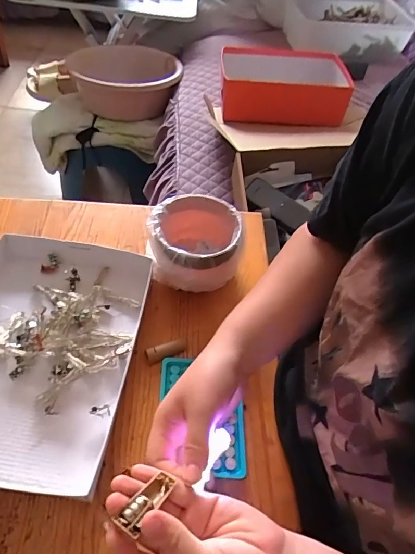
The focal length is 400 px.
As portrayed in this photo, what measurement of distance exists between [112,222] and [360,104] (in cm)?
91.5

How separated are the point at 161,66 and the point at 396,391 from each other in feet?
4.560

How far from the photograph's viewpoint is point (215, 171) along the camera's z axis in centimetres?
88.3

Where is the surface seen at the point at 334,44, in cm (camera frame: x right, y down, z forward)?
(39.7, -73.2, 128.6)

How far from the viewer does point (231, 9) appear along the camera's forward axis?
1416 mm

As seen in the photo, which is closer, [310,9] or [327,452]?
[327,452]

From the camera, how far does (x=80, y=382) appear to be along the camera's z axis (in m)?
0.462

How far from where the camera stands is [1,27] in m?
2.017

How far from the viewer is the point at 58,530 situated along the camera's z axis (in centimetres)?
37.3

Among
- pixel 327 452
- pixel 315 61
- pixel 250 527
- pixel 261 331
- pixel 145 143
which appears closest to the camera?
pixel 250 527

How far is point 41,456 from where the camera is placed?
0.410 meters

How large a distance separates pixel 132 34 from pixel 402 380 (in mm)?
1636

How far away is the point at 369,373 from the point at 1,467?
364mm

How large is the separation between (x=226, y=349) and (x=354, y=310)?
0.118 m

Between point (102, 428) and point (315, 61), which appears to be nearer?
point (102, 428)

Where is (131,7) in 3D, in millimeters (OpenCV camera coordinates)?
(-254, -901, 1341)

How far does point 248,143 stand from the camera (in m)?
0.907

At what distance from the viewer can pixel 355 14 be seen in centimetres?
143.8

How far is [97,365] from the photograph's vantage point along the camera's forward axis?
1.509ft

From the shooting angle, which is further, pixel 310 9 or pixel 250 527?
pixel 310 9

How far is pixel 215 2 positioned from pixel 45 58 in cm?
118.1

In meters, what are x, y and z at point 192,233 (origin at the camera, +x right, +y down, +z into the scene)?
(-0.023, -0.067, 0.628)

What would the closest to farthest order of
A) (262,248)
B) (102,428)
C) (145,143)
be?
1. (102,428)
2. (262,248)
3. (145,143)
